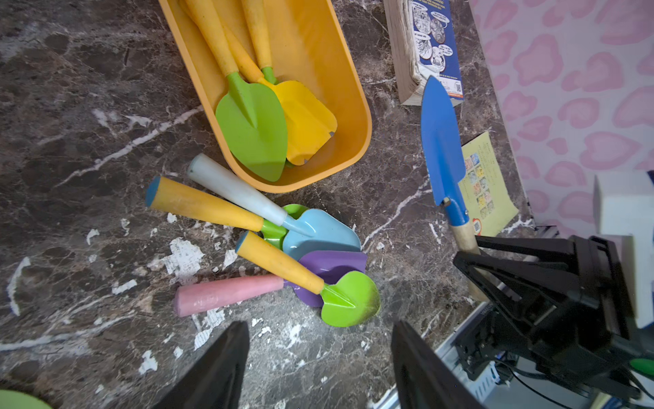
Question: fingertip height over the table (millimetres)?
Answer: around 179 millimeters

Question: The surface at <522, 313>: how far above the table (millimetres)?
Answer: around 155 millimeters

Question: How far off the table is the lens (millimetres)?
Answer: around 270 millimeters

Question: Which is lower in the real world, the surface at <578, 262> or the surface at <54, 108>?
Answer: the surface at <54, 108>

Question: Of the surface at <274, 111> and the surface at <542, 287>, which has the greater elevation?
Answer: the surface at <542, 287>

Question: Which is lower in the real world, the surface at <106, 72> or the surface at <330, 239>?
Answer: the surface at <106, 72>

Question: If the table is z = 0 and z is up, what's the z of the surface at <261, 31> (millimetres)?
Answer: around 27 millimeters

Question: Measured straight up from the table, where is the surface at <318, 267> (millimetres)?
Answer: around 20 millimeters

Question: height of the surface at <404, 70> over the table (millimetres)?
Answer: around 19 millimeters

